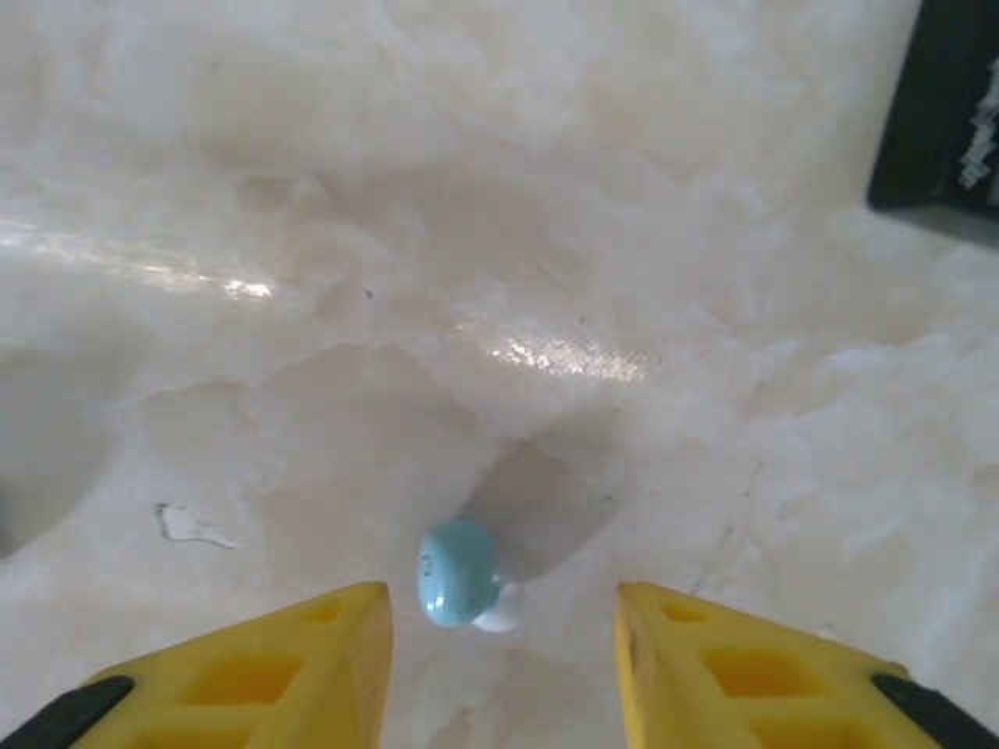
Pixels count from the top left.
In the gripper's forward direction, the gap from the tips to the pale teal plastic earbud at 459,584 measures 2cm.
